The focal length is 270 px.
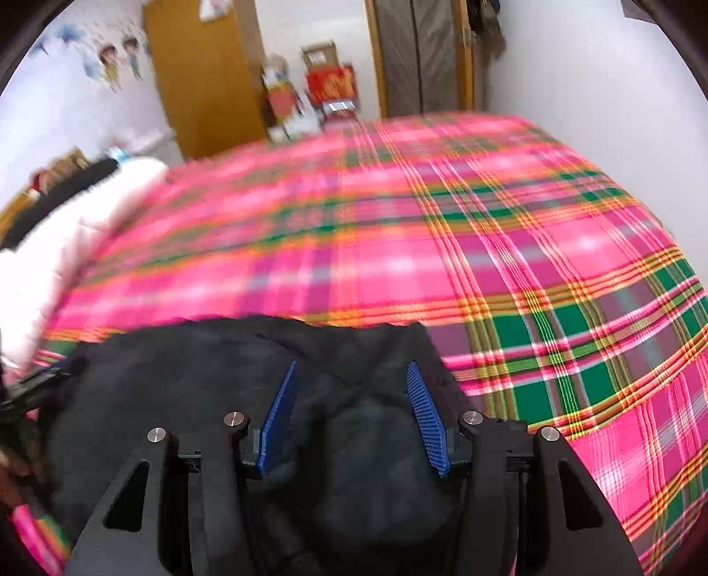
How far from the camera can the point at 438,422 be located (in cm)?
7.6

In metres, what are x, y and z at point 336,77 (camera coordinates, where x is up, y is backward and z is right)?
(1.800, -1.693, -0.122)

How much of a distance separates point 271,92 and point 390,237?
2190 mm

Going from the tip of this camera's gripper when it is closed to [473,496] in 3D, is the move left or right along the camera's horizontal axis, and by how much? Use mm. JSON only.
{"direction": "right", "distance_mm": 27}

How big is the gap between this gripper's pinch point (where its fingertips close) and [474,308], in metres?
0.18

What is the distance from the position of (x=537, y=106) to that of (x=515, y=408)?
75.07 inches

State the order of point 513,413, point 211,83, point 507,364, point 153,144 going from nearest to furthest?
point 513,413 < point 507,364 < point 153,144 < point 211,83

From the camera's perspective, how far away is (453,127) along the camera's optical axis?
0.65 metres

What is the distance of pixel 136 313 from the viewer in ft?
1.11

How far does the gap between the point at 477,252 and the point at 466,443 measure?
288 millimetres

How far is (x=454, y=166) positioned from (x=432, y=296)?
13.95 inches

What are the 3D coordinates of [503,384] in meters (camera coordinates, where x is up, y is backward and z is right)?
(-0.073, -0.197, 0.128)

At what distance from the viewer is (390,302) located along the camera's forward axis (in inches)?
10.98

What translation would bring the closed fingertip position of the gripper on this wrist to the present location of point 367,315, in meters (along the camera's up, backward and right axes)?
(0.019, -0.142, 0.015)

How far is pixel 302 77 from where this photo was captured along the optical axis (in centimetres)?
173.2

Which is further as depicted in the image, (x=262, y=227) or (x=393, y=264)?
(x=262, y=227)

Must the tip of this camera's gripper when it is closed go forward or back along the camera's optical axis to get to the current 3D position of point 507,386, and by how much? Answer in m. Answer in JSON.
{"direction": "forward", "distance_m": 0.066}

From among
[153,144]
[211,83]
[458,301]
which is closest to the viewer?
[458,301]

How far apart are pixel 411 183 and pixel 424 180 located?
2.6cm

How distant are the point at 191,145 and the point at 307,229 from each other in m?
2.15

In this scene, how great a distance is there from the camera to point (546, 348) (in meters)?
0.21

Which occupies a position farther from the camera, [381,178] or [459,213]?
[381,178]

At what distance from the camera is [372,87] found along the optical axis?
6.121 feet

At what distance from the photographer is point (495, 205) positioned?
0.37 m

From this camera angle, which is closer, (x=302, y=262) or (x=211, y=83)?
(x=302, y=262)

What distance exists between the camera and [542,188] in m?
0.36

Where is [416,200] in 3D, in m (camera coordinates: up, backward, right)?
(0.157, -0.411, 0.104)
